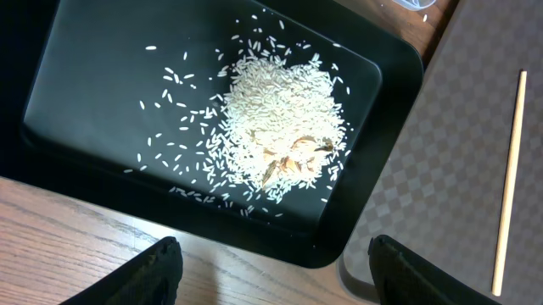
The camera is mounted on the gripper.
[INFO] forward gripper travel left to the black tray at column 302, row 238: 12 cm
[INFO] lateral gap from the jaws to the black tray at column 302, row 238: right by 3 cm
